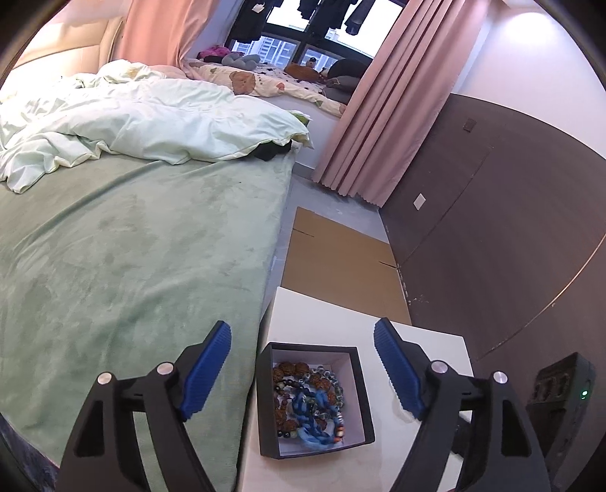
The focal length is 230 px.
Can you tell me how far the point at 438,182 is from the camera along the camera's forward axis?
1192mm

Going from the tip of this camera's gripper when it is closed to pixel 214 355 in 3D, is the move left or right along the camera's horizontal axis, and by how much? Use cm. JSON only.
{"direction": "left", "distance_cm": 3.8}

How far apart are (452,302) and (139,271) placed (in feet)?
3.596

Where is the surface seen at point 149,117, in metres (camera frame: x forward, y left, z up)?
(0.414, 0.392, 0.364)

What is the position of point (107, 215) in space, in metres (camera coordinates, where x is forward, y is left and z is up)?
(0.295, 0.342, 0.078)

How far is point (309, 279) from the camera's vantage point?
1042 millimetres

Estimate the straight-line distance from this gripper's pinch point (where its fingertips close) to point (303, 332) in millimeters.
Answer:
195

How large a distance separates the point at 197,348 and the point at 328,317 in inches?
11.11

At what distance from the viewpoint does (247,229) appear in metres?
0.424

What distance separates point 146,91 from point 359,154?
4.433 feet

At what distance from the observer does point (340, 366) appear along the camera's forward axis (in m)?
0.258

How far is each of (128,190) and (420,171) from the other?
1.632 m

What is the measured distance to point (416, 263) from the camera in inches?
47.90

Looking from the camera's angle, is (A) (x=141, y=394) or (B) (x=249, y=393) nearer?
(A) (x=141, y=394)

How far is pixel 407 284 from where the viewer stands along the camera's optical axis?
1.237 meters

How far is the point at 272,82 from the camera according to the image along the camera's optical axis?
1.274m

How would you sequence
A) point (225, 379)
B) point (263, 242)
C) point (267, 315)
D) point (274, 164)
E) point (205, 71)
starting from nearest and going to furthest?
point (225, 379) < point (267, 315) < point (263, 242) < point (274, 164) < point (205, 71)

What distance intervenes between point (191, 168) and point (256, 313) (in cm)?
40.3

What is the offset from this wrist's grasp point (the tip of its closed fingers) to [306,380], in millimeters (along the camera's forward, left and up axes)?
(111, -5, -104)

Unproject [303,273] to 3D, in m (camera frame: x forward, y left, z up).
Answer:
(1.054, 0.000, -0.064)

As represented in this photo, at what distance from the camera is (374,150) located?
1.447 metres

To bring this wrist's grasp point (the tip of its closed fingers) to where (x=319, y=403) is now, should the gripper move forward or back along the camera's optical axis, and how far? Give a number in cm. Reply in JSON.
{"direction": "forward", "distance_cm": 8.7}

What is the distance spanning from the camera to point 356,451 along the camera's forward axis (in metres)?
0.211

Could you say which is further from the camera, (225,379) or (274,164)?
(274,164)

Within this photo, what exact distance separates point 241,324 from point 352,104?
59.56 inches

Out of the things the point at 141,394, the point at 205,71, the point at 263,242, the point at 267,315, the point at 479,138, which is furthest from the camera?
the point at 205,71

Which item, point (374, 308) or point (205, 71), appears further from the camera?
point (205, 71)
